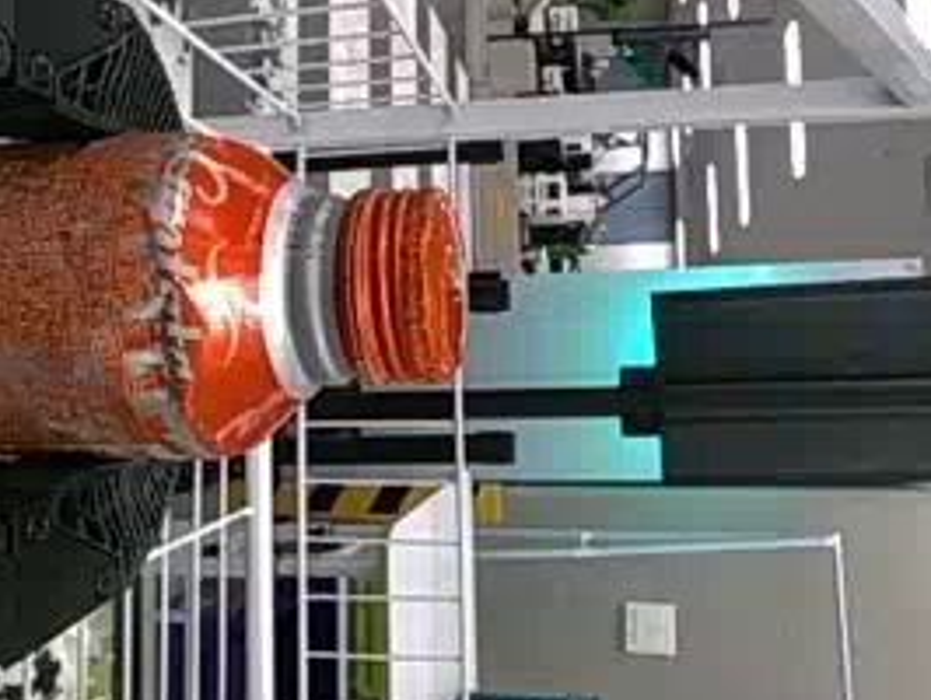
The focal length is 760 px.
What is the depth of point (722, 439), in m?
1.233
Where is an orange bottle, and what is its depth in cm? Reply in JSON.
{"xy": [106, 295], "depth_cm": 12.3}
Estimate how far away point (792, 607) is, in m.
1.781
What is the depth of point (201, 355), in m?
0.125
